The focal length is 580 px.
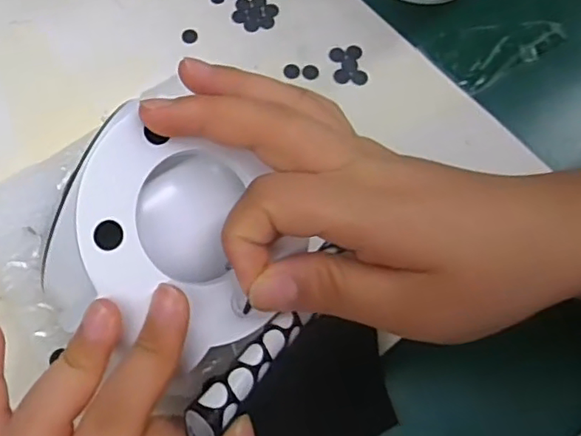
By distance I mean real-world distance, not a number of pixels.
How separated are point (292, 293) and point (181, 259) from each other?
0.042 meters

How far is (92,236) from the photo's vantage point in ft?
0.608

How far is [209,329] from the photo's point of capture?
208 mm

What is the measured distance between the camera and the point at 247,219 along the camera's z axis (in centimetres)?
19.5

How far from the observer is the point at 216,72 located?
203mm

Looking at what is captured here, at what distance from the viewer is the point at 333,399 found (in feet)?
0.990

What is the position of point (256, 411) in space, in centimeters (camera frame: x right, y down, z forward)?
(-1.9, 8.7, 29.0)

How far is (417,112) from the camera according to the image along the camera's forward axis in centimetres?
37.0

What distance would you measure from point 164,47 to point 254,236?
0.209 metres

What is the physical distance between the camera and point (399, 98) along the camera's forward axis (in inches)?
14.60

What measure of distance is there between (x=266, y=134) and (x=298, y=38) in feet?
0.663

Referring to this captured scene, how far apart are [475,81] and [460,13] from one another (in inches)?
2.19

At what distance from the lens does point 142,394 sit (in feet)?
0.596

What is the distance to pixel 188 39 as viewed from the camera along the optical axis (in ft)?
1.187

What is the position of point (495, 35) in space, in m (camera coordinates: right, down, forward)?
(0.130, -0.123, 0.404)

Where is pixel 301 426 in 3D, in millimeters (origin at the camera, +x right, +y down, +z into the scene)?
(1, 93, 296)
